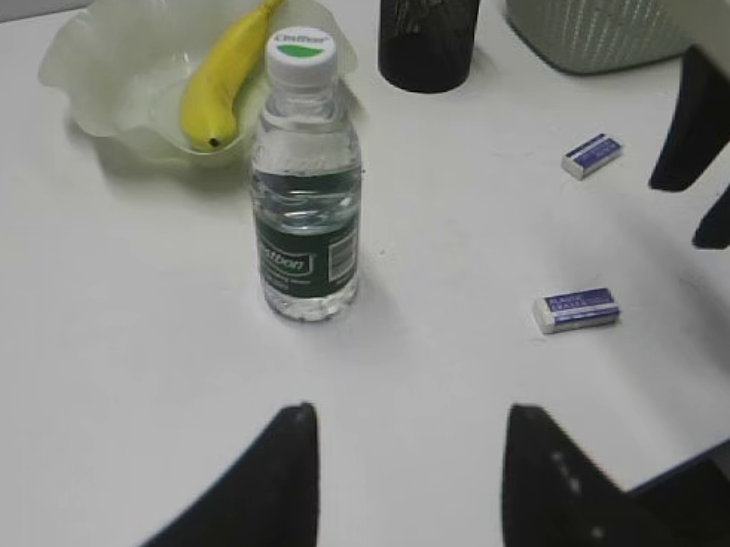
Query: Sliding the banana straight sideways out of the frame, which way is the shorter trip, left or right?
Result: Left
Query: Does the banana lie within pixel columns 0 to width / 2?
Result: Yes
